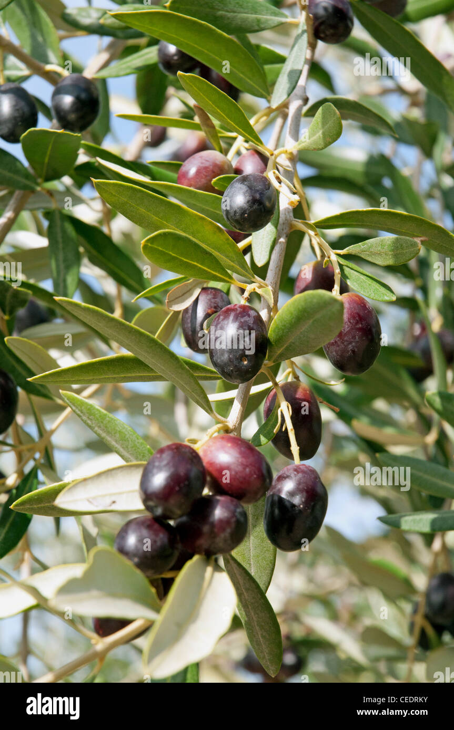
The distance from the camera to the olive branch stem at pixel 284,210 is 291mm.
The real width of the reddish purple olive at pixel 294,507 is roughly 15mm.
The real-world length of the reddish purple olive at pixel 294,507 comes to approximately 22mm.
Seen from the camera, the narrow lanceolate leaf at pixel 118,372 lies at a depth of 267mm.
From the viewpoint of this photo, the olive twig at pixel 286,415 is 258mm away.
